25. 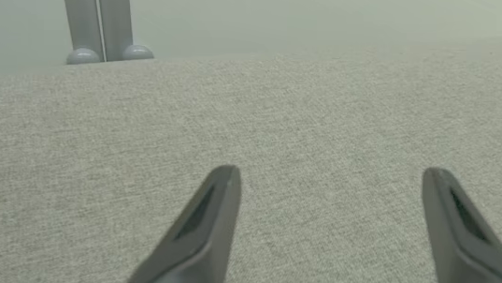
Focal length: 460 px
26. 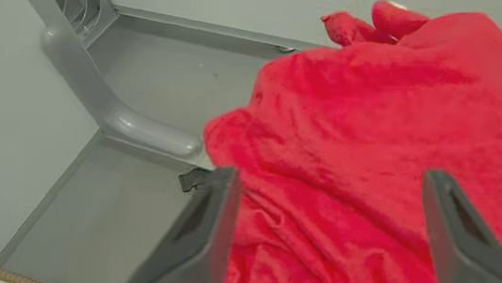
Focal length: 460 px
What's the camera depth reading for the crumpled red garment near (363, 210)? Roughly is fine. about 199 mm
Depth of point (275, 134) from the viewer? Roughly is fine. about 234 mm
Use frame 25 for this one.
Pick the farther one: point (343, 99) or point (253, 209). point (343, 99)
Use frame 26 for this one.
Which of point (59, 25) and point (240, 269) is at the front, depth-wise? point (240, 269)
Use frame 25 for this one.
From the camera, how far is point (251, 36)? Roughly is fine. about 682 mm
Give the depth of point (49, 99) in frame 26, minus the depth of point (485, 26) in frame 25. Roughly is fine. -213 mm
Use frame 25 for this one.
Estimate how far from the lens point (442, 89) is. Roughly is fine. about 322 mm
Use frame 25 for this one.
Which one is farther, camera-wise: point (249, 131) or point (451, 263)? point (249, 131)
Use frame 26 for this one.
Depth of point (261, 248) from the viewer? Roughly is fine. about 207 mm
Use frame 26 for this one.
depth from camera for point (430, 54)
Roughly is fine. about 237 mm
